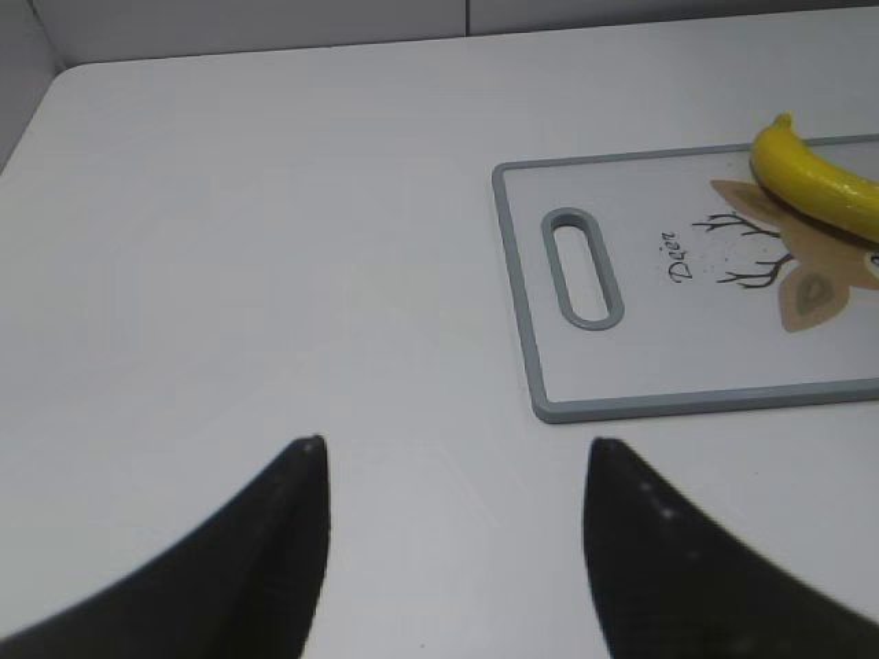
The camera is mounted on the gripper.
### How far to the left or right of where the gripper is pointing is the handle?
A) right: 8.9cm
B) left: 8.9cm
A) right: 8.9cm

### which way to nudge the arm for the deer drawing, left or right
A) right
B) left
A) right

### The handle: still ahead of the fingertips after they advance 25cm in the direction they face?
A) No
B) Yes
B) Yes

